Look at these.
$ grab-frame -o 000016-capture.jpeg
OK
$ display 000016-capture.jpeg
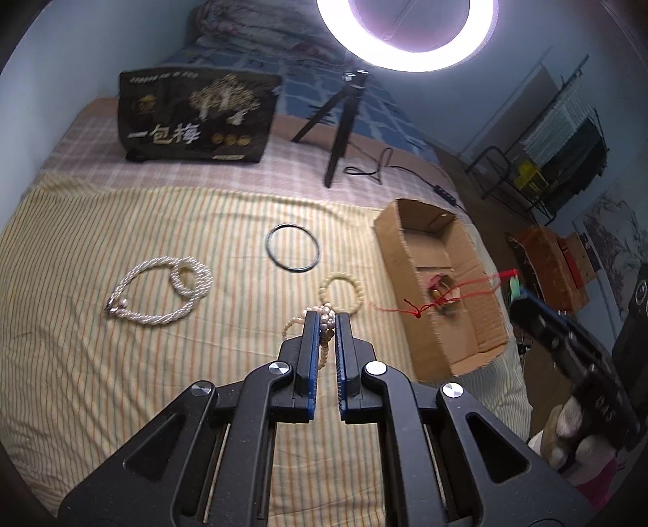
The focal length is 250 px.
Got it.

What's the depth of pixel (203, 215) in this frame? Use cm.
Roughly 28.3 cm.
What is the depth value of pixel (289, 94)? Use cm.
Roughly 60.6 cm.
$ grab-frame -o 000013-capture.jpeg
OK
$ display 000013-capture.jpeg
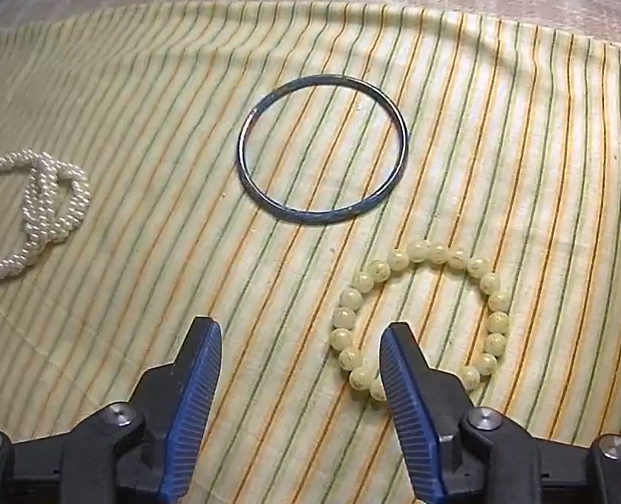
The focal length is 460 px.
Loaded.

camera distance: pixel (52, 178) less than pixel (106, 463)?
No.
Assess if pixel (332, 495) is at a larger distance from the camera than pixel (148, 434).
Yes.
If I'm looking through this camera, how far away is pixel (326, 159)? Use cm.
Roughly 18.0 cm.
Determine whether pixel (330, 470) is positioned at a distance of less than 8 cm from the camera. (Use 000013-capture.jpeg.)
No.
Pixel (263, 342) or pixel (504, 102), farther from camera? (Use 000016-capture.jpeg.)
Pixel (504, 102).
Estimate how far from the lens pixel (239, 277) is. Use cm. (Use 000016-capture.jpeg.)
Roughly 26.7 cm.
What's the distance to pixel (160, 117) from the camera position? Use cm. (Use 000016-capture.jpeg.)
Roughly 24.9 cm.
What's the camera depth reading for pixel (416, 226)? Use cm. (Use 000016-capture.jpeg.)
Roughly 42.1 cm.
